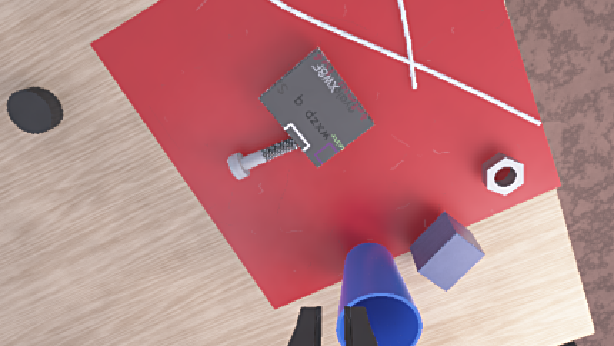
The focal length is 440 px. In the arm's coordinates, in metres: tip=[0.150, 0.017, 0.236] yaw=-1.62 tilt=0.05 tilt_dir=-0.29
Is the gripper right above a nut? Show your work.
Nut: at (509, 180)
Where the gripper would land: (330, 126)
Offset right in the image ≈ 0.168 m
Offset up in the image ≈ -0.055 m
Image right, in the arm's axes = (cos(yaw), sin(yaw)) = (cos(-1.62), sin(-1.62)) = (-0.049, -0.999)
Image up, in the arm's axes = (-sin(yaw), cos(yaw)) = (0.999, -0.049)
Move = offset right * image right + offset up * image up = 0.168 * (-0.049, -0.999) + (-0.055) * (0.999, -0.049) = (-0.063, -0.165) m
New position = tip + move = (0.150, 0.017) + (-0.063, -0.165) = (0.087, -0.148) m
Length of the move = sqrt((-0.063)^2 + (-0.165)^2) = 0.177 m
Lined up (within 0.02 m)? 0.177 >= 0.02, so no
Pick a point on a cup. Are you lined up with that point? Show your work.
Cup: at (383, 312)
Where the gripper would land: (330, 126)
Offset right in the image ≈ 0.051 m
Offset up in the image ≈ -0.176 m
Image right, in the arm's axes = (cos(yaw), sin(yaw)) = (cos(-1.62), sin(-1.62)) = (-0.049, -0.999)
Image up, in the arm's axes = (-sin(yaw), cos(yaw)) = (0.999, -0.049)
Move = offset right * image right + offset up * image up = 0.051 * (-0.049, -0.999) + (-0.176) * (0.999, -0.049) = (-0.178, -0.042) m
New position = tip + move = (0.150, 0.017) + (-0.178, -0.042) = (-0.028, -0.025) m
Length of the move = sqrt((-0.178)^2 + (-0.042)^2) = 0.183 m
Lined up (within 0.02 m)? 0.183 >= 0.02, so no
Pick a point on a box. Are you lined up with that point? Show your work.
Box: at (317, 107)
Where the gripper would land: (330, 126)
Offset right in the image ≈ -0.011 m
Offset up in the image ≈ 0.015 m
Image right, in the arm's axes = (cos(yaw), sin(yaw)) = (cos(-1.62), sin(-1.62)) = (-0.049, -0.999)
Image up, in the arm's axes = (-sin(yaw), cos(yaw)) = (0.999, -0.049)
Move = offset right * image right + offset up * image up = -0.011 * (-0.049, -0.999) + 0.015 * (0.999, -0.049) = (0.016, 0.010) m
New position = tip + move = (0.150, 0.017) + (0.016, 0.010) = (0.166, 0.027) m
Length of the move = sqrt(0.016^2 + 0.010^2) = 0.019 m
Lined up (within 0.02 m)? 0.019 < 0.02, so yes
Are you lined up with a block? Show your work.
Block: at (446, 252)
Where the gripper would land: (330, 126)
Offset right in the image ≈ 0.106 m
Offset up in the image ≈ -0.110 m
Image right, in the arm's axes = (cos(yaw), sin(yaw)) = (cos(-1.62), sin(-1.62)) = (-0.049, -0.999)
Image up, in the arm's axes = (-sin(yaw), cos(yaw)) = (0.999, -0.049)
Move = offset right * image right + offset up * image up = 0.106 * (-0.049, -0.999) + (-0.110) * (0.999, -0.049) = (-0.115, -0.101) m
New position = tip + move = (0.150, 0.017) + (-0.115, -0.101) = (0.035, -0.084) m
Length of the move = sqrt((-0.115)^2 + (-0.101)^2) = 0.153 m
Lined up (within 0.02 m)? 0.153 >= 0.02, so no
